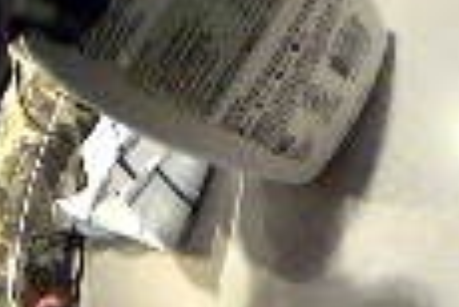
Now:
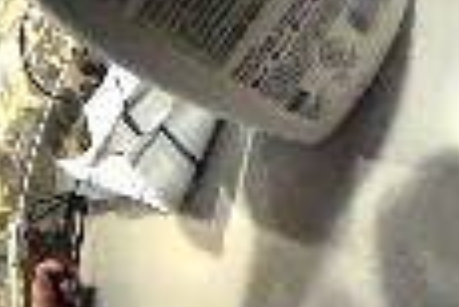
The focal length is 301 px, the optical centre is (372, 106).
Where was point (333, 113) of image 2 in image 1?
[319, 154]
